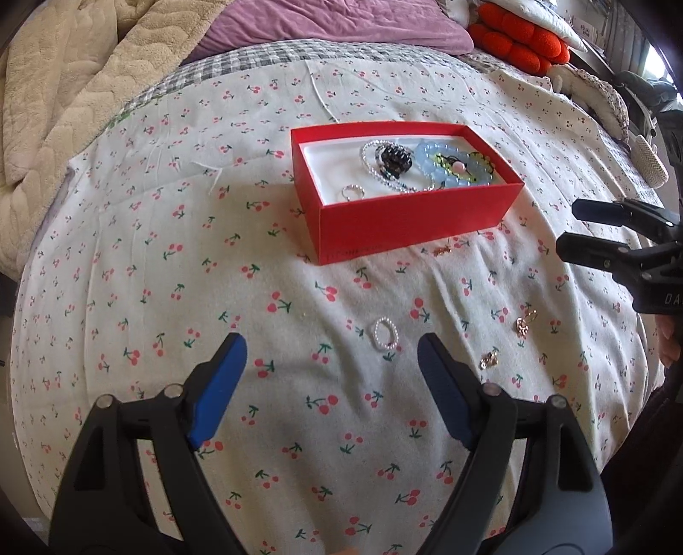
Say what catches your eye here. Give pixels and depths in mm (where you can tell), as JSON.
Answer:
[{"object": "silver ring", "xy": [352, 192]}, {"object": "white cherry-print bedsheet", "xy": [171, 299], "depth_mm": 164}, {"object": "red rectangular cardboard box", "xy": [410, 222], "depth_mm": 169}]

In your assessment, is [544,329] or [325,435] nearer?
[325,435]

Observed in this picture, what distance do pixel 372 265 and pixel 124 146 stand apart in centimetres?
37.0

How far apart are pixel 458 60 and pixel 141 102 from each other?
2.207ft

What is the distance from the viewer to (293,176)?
0.736ft

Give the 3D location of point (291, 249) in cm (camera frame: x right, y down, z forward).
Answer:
(-2.7, -1.4, 18.2)

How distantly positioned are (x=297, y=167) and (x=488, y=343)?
0.193m

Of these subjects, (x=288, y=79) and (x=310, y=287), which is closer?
(x=310, y=287)

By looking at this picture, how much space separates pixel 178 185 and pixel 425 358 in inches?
10.00

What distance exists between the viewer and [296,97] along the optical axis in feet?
0.965

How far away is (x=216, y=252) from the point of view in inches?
7.11

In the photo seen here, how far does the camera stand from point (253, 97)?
28.5 centimetres

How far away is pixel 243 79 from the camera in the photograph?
27.8cm

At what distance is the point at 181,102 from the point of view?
26.2cm

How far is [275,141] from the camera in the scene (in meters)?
0.246

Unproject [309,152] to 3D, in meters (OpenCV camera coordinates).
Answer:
(-0.016, -0.090, 0.188)

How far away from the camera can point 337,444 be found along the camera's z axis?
0.125 m

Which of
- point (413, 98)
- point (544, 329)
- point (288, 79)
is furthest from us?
point (413, 98)
